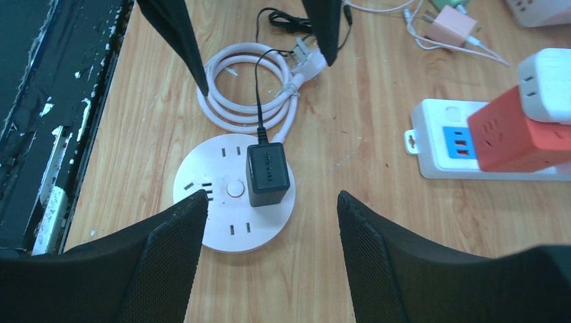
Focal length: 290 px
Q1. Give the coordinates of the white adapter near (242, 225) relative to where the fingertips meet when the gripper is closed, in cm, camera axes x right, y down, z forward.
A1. -2.6, 3.3, 8.1

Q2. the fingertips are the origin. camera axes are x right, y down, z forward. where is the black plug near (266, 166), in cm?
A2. -0.5, -1.5, 4.9

